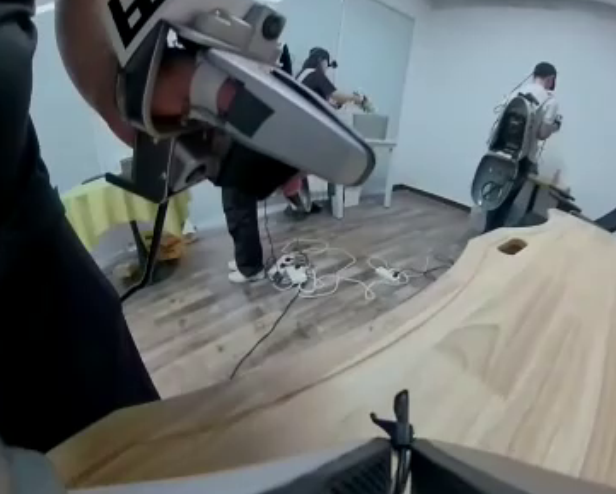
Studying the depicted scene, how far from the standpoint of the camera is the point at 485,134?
8.210ft

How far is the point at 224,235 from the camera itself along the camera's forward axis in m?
2.531

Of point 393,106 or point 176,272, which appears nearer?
point 176,272

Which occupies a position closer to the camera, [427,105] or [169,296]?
[169,296]

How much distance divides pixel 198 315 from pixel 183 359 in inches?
12.98

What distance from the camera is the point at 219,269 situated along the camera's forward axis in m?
1.969

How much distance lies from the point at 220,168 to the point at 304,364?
161mm

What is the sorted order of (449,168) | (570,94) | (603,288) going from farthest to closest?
1. (449,168)
2. (570,94)
3. (603,288)

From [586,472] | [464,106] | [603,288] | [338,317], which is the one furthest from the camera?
[464,106]

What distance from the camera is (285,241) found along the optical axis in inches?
90.47

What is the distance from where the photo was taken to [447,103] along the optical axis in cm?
282.6

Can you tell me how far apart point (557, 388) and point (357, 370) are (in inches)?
7.04

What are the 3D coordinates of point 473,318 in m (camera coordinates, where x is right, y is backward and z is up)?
(0.168, -0.221, -0.070)

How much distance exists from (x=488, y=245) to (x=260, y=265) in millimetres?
1573

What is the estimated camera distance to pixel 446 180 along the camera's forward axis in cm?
309.0

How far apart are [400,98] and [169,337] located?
3681 millimetres

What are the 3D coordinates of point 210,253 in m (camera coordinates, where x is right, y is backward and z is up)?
(-0.788, -2.200, -0.037)

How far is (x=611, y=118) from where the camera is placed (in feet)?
4.268

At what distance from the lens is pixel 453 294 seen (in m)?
0.261

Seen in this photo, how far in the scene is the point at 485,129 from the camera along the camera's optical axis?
2.488m

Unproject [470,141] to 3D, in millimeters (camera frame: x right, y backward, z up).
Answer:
(1800, -2682, 1378)

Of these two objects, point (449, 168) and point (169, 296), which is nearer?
point (169, 296)

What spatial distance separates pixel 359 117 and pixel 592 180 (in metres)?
2.406
